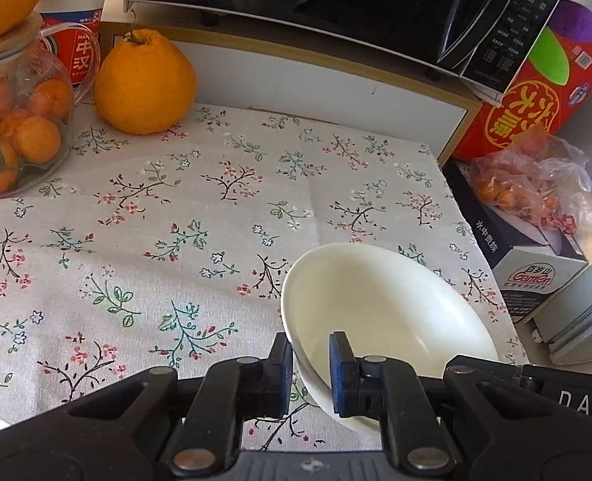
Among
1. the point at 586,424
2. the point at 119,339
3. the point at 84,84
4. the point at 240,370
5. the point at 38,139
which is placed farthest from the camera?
the point at 84,84

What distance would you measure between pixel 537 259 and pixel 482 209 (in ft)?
0.46

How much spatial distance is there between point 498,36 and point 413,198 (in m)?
0.22

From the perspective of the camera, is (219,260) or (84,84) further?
(84,84)

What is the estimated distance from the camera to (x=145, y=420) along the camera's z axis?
0.229 feet

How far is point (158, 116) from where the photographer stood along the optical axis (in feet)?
1.11

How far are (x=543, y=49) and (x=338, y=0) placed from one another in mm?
308

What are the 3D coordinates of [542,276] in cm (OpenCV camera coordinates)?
(47.5, 6.7, 65.5)

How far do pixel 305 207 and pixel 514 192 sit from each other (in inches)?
17.14

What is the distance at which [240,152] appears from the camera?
0.39m

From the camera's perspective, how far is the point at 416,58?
0.40 metres

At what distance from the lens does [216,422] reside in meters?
0.07

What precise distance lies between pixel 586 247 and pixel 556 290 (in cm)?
11.6

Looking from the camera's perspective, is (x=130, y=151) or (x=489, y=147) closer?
(x=130, y=151)

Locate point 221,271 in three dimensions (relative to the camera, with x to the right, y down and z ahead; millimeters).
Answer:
(-55, 22, 289)

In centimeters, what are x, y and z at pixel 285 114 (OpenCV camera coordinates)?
(-1.4, -15.9, 48.0)

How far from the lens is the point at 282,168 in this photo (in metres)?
0.39

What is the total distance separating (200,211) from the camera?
0.32 m

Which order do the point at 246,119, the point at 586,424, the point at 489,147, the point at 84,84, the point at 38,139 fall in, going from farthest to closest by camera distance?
the point at 489,147 > the point at 246,119 > the point at 84,84 > the point at 38,139 > the point at 586,424

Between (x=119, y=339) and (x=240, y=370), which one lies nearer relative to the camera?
(x=240, y=370)

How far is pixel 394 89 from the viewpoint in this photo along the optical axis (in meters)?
0.48

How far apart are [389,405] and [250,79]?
43.1 cm

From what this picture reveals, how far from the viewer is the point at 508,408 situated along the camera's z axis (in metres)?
0.07
